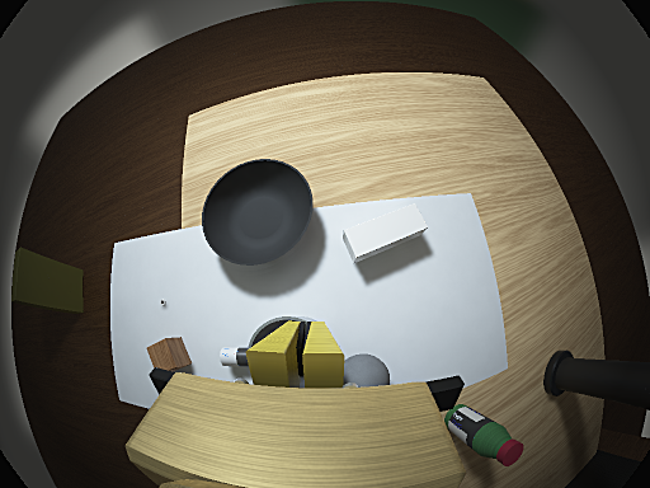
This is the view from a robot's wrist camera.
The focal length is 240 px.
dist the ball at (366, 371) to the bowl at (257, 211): 10.5 inches
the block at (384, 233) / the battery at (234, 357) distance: 10.0 inches
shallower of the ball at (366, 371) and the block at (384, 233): The ball
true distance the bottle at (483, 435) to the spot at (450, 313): 7.1 inches
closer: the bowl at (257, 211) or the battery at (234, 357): The battery
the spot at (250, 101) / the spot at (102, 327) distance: 73.3 inches
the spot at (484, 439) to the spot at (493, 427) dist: 0.7 inches
